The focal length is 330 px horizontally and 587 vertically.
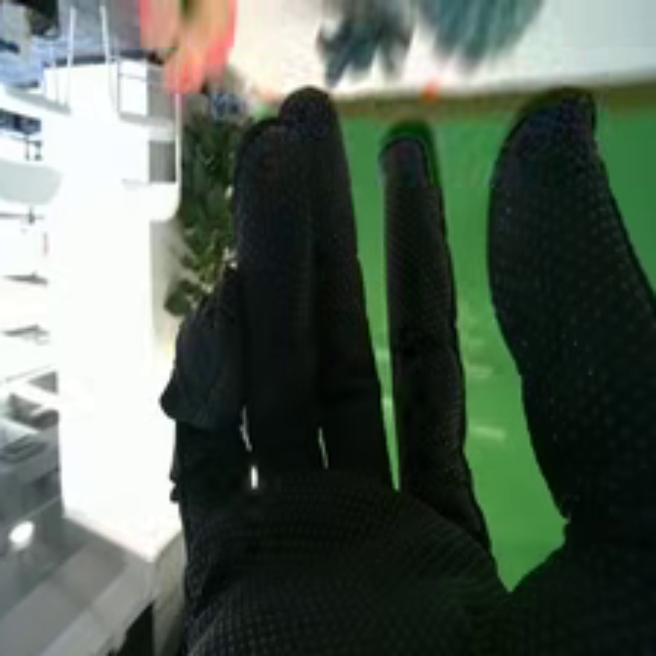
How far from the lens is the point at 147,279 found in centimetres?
254.6

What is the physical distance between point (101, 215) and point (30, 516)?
2033 mm

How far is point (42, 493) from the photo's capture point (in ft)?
10.96

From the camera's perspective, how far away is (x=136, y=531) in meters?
2.81

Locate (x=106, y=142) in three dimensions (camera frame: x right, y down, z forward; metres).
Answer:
(-1.583, -0.729, 2.314)

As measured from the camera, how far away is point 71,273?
106.91 inches

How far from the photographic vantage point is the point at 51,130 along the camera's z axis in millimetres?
2406

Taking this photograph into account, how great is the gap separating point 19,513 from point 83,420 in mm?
1134

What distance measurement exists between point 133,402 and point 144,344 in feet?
1.05

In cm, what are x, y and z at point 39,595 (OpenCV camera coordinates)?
(-249.1, 129.9, 280.8)

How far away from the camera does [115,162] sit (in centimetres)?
231.5

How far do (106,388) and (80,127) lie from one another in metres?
1.17

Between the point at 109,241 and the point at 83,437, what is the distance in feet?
3.48

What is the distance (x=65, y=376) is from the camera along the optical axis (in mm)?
2861

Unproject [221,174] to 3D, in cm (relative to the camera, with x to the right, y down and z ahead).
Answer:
(-88.5, -68.5, 265.3)

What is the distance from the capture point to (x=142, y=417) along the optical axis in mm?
2703

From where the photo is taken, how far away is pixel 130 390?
8.865ft

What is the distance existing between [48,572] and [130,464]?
1.01 metres
